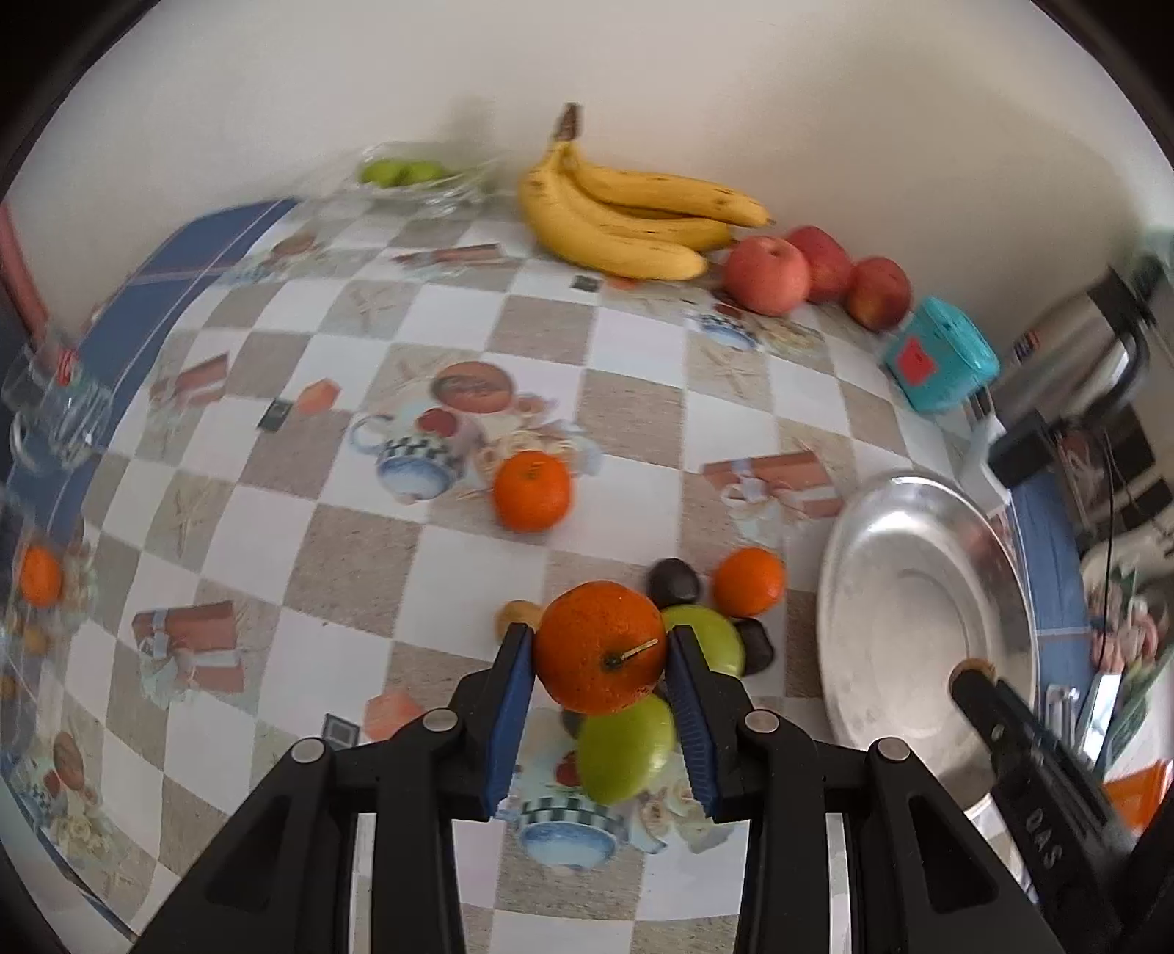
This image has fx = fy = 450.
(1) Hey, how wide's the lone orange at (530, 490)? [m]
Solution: My estimate is 0.040 m.
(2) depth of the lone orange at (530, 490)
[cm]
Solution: Roughly 20.4 cm.
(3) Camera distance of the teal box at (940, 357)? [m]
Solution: The depth is 0.280 m.
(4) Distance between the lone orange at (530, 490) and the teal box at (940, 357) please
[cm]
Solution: ~35.2 cm
